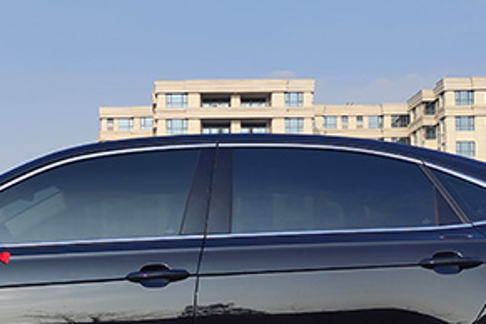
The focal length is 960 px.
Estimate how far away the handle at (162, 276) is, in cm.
336.0
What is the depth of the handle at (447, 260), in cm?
341.2
